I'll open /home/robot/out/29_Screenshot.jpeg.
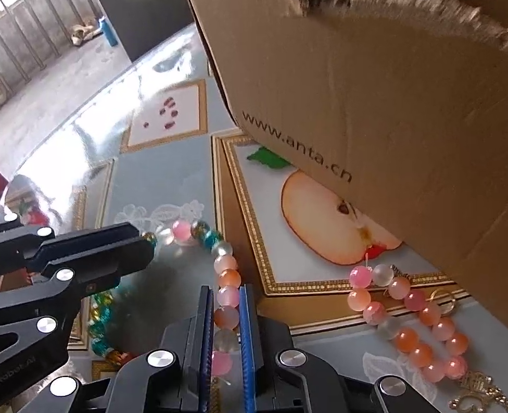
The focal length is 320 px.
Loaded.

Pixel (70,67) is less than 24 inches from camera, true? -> no
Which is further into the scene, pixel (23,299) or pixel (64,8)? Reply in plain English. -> In terms of distance to the camera, between pixel (23,299) and pixel (64,8) the larger belongs to pixel (64,8).
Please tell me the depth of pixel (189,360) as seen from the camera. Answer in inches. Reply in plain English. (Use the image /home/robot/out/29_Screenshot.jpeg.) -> The distance from the camera to pixel (189,360) is 3.0 inches.
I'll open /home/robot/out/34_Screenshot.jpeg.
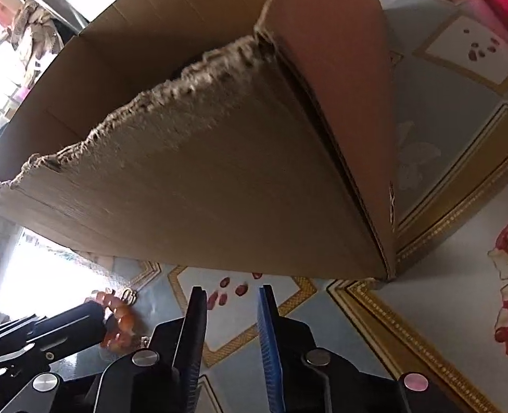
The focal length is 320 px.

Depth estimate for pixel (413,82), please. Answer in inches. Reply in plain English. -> The z-distance from the camera to pixel (413,82) is 6.5 inches.
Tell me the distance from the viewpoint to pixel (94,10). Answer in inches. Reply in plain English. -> The distance between the camera and pixel (94,10) comes out to 55.7 inches.
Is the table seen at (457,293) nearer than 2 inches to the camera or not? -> no
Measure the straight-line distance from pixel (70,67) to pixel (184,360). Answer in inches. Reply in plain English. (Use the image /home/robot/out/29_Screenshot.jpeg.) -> As the crow flies, pixel (70,67) to pixel (184,360) is 78.7 inches.
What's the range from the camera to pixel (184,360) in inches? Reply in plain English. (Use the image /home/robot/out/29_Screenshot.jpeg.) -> Relative to the camera, pixel (184,360) sits at a depth of 3.0 inches.
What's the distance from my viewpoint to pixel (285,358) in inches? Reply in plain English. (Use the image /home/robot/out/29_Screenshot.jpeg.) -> Pixel (285,358) sits 3.0 inches from the camera.
